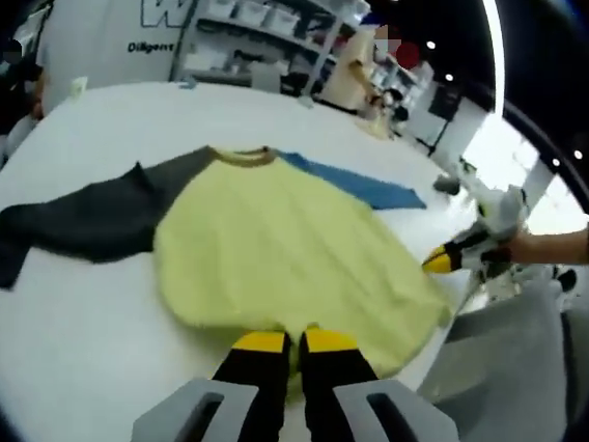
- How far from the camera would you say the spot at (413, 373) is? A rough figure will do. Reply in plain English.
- Looking through the camera, the spot at (413, 373) is about 17 centimetres away.
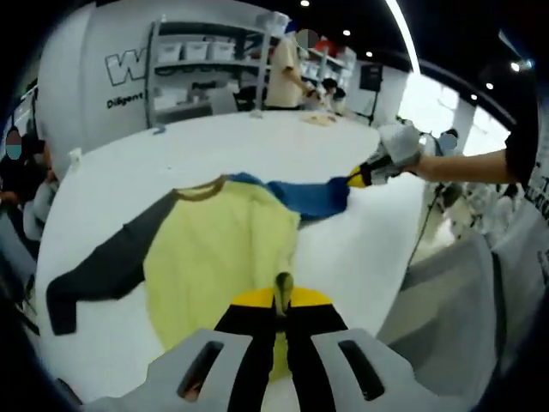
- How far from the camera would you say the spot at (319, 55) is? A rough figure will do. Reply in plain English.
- Looking through the camera, the spot at (319, 55) is about 261 centimetres away.
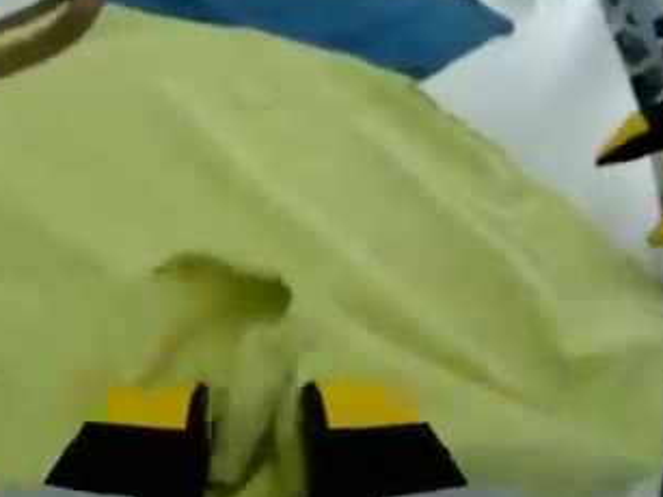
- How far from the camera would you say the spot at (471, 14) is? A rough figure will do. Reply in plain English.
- Looking through the camera, the spot at (471, 14) is about 44 centimetres away.
